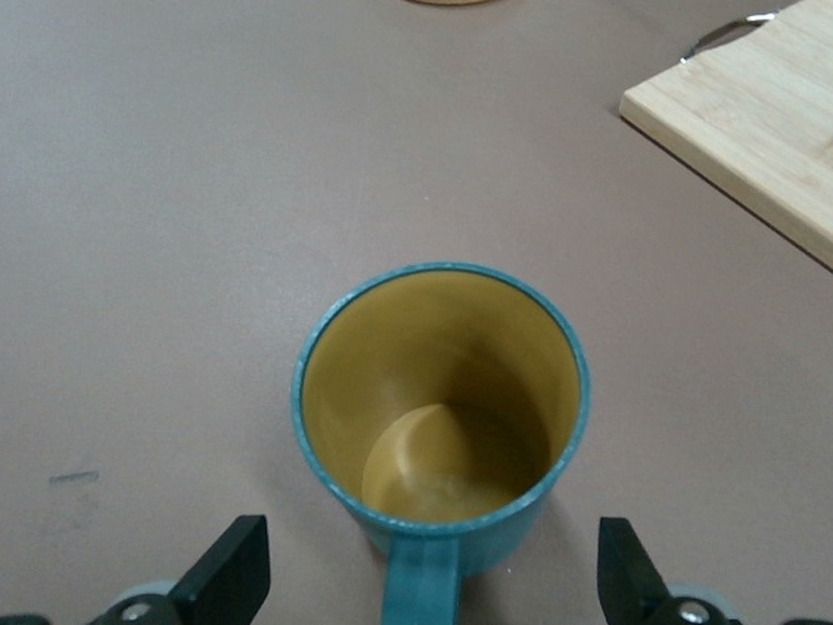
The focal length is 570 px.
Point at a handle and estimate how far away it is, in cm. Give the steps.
Location: (423, 578)
Edge pixels: (385, 595), (457, 602)
Apparent size = √((457 − 385)² + (602 − 595)²) = 72 px
Physical size ≈ 1.7 cm
Distance = focal length × physical size ÷ apparent size = 570 × 1.7 ÷ 72 = 13.5 cm
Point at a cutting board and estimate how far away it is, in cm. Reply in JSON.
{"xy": [754, 111], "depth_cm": 35.3}
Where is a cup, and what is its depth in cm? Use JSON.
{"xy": [440, 388], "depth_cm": 24.1}
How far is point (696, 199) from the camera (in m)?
0.334
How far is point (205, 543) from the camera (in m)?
0.227
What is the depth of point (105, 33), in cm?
42.0
